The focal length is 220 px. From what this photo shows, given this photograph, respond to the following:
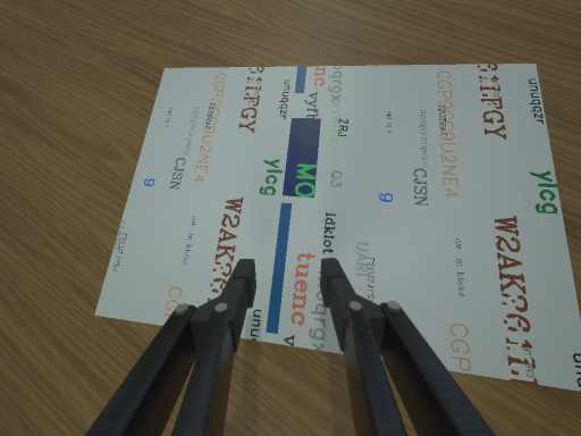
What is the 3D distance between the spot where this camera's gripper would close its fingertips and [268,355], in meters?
0.055

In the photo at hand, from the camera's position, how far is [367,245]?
141 millimetres

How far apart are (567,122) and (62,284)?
37.2cm

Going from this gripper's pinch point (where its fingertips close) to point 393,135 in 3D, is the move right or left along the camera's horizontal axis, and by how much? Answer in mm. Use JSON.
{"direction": "right", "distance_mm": 76}

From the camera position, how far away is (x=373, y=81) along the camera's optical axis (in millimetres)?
169

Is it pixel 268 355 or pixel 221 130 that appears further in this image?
pixel 221 130

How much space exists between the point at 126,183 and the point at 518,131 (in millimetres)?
289

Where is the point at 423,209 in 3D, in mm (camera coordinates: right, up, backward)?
(88, 6, -143)

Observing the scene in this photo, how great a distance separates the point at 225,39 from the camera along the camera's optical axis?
0.197m

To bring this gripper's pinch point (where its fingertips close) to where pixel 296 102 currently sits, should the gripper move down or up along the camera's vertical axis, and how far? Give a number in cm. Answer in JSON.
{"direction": "up", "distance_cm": 12.4}

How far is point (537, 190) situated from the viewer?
138mm

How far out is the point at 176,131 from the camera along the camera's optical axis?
7.05 inches

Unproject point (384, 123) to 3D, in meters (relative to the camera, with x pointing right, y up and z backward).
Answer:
(0.069, 0.070, -0.160)

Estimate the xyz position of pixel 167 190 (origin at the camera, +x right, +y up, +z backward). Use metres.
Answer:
(-0.095, 0.021, -0.167)

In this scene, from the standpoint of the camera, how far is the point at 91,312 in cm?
15.1

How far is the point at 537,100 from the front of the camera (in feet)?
0.497

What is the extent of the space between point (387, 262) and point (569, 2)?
249mm

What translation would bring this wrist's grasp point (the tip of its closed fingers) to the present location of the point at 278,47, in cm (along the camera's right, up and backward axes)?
(-0.9, 18.0, -6.4)

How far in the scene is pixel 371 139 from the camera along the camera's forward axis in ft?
0.520

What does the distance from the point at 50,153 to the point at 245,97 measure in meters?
0.178

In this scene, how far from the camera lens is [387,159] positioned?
0.503ft

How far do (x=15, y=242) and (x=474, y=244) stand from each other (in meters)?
0.335

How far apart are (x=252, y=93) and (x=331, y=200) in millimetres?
113

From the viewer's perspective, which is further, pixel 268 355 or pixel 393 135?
pixel 393 135
